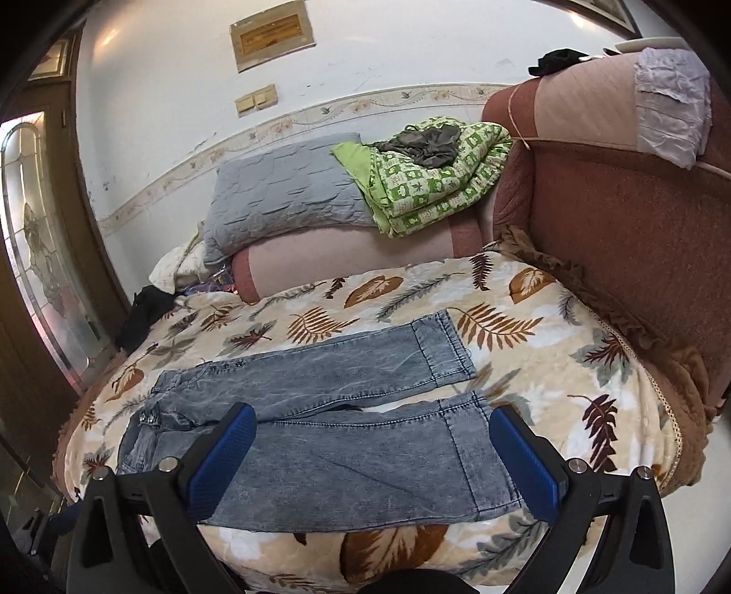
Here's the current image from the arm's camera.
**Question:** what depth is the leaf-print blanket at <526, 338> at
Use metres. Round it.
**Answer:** Roughly 0.43 metres from the viewpoint.

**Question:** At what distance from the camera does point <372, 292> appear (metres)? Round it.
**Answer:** Close to 0.70 metres.

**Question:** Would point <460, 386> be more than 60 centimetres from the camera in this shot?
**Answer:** Nope.

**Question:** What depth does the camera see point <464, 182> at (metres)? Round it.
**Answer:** Its depth is about 0.65 metres.

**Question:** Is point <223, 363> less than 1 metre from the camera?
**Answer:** Yep.

